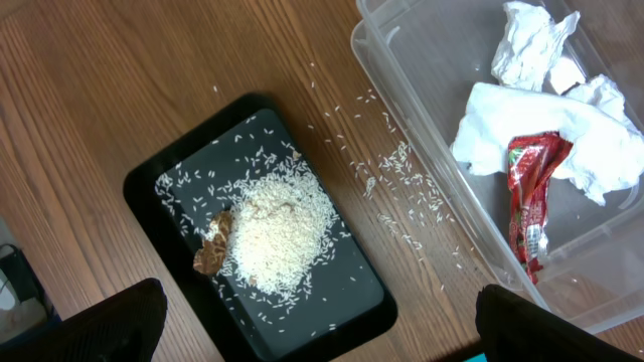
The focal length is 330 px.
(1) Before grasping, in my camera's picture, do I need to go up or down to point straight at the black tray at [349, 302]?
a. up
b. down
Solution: b
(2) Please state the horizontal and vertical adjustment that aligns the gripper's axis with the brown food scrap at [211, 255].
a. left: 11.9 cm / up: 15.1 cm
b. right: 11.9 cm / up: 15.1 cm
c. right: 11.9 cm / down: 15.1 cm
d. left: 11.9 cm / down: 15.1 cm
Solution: d
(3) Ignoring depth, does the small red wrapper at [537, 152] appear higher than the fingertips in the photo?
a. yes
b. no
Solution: a
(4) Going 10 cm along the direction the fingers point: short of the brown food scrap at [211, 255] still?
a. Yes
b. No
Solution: a
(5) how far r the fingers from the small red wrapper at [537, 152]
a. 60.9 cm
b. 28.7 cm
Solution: b
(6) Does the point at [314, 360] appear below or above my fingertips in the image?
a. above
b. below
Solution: b
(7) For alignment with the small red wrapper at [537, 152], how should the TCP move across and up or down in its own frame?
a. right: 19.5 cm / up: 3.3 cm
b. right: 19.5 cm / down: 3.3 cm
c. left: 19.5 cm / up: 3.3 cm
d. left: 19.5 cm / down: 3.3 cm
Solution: b
